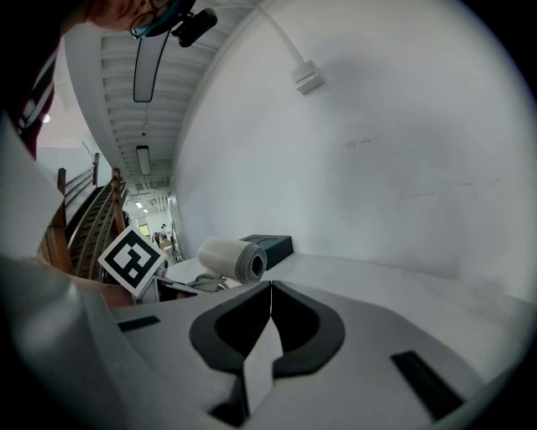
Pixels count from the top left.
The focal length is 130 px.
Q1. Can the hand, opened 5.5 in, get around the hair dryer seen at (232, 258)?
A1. yep

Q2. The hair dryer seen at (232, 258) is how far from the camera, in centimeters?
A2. It's about 18.7 cm away.

